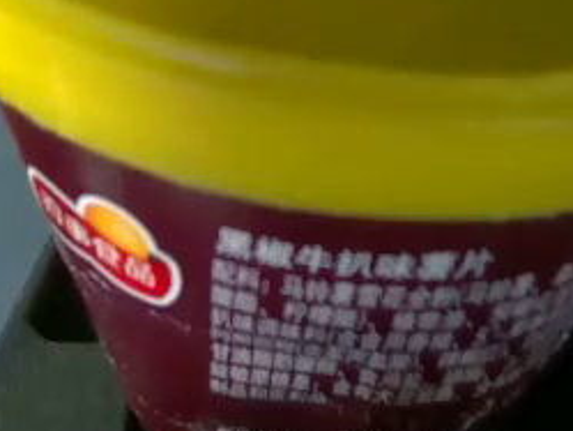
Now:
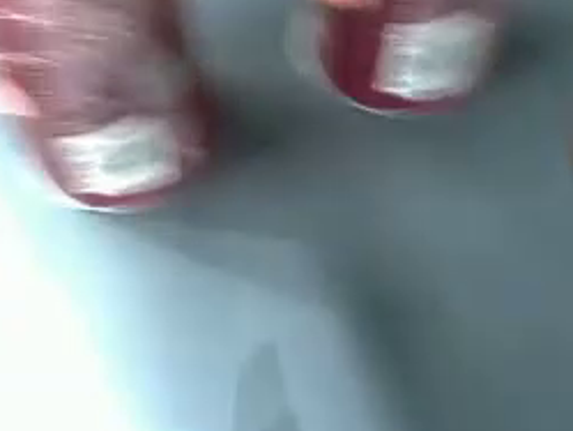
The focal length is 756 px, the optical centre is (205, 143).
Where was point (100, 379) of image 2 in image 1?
out of view
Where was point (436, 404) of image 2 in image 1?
out of view
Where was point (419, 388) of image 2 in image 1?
out of view
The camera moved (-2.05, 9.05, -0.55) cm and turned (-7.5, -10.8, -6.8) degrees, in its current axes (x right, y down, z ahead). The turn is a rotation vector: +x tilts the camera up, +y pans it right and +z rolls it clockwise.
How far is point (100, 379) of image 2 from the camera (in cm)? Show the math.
Same point in image 1: out of view, so can't triangulate
Depth by eye ≈ 22.3 cm
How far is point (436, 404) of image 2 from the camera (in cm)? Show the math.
Same point in image 1: out of view, so can't triangulate
Depth by eye ≈ 21.3 cm
